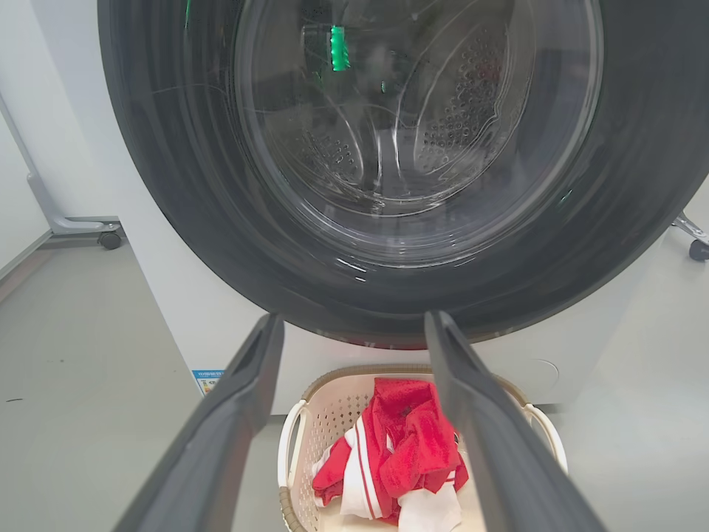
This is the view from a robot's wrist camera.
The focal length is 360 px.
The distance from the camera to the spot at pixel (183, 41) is 0.243 m.
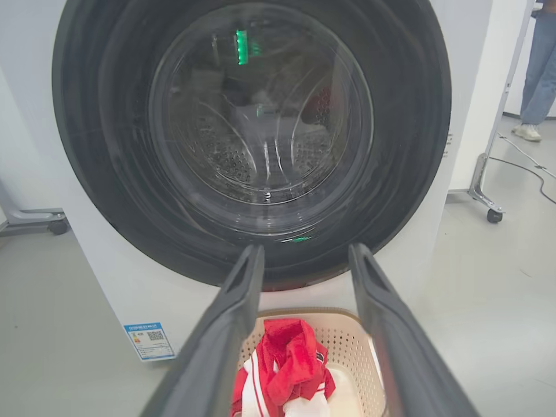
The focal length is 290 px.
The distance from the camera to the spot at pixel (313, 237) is 0.396 m.
